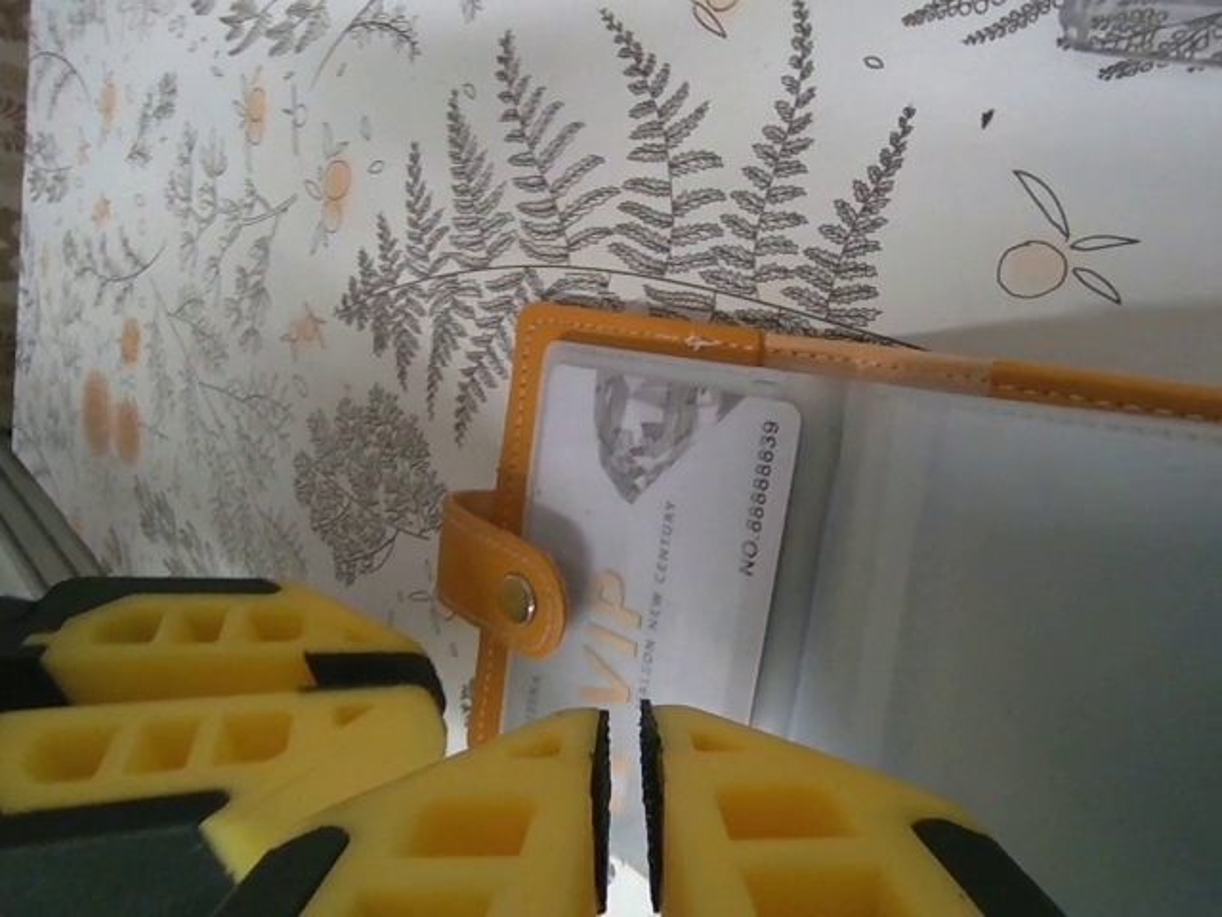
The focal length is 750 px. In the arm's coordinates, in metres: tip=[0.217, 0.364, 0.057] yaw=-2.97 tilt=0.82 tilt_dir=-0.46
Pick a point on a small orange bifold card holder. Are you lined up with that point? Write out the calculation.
Small orange bifold card holder: pixel (1003, 491)
Going straight down, the gripper lands at: (755, 682)
Offset right in the image ≈ 0.037 m
Offset up in the image ≈ 0.031 m
Image right, in the arm's axes = (cos(yaw), sin(yaw)) = (cos(-2.97), sin(-2.97)) = (-0.985, -0.171)
Image up, in the arm's axes = (-sin(yaw), cos(yaw)) = (0.171, -0.985)
Move = offset right * image right + offset up * image up = 0.037 * (-0.985, -0.171) + 0.031 * (0.171, -0.985) = (-0.031, -0.037) m
Goal = tip + move = (0.217, 0.364) + (-0.031, -0.037) = (0.186, 0.327) m
Distance to move = sqrt((-0.031)^2 + (-0.037)^2) = 0.048 m
Lined up (within 0.02 m)? 0.048 >= 0.02, so no
